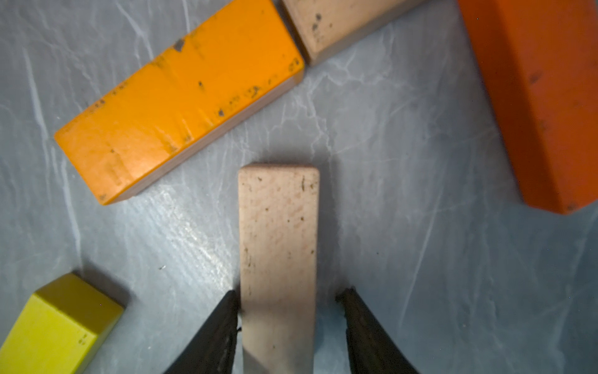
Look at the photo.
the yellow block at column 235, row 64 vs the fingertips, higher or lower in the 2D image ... higher
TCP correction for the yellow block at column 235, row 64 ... 1.9 cm left, then 8.9 cm up
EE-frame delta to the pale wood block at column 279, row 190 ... 0.5 cm left, then 5.2 cm up, then 0.4 cm forward
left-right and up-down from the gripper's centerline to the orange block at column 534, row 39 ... 7.8 cm right, then 9.6 cm up
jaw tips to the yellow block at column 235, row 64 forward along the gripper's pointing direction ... 1.5 cm
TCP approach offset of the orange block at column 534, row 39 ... 1.8 cm
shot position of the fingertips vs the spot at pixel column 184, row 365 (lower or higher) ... higher
